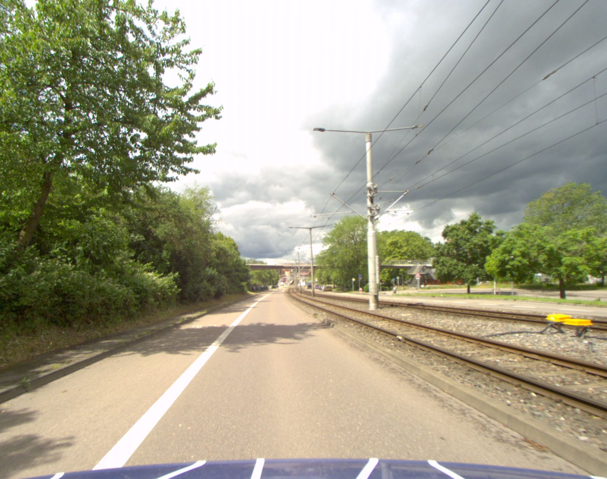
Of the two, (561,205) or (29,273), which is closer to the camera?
(29,273)

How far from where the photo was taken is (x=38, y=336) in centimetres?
762

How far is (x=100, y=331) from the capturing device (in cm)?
1032

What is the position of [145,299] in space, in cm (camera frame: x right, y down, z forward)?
(-726, 271, 1423)

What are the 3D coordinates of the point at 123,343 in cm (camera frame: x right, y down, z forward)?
(-540, 305, 903)

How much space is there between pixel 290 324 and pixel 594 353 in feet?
32.5

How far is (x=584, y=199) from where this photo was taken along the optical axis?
5290 centimetres

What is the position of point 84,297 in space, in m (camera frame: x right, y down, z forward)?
(-6.68, 1.72, 9.23)

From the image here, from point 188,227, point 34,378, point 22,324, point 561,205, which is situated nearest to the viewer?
point 34,378

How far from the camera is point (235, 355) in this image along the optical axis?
312 inches

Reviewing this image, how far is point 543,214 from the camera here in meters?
54.9

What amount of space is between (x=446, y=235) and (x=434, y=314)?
135 ft

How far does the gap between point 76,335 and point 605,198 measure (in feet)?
211

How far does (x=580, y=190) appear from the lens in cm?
5427

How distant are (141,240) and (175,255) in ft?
9.60

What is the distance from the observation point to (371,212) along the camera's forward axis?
2122 cm

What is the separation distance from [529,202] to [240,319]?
2206 inches

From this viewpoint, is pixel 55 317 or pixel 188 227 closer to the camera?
pixel 55 317

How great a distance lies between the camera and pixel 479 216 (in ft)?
174

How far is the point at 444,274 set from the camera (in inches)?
2038

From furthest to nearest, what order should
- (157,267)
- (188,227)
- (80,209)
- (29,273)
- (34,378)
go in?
1. (188,227)
2. (157,267)
3. (80,209)
4. (29,273)
5. (34,378)

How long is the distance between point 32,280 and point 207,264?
28.6 metres
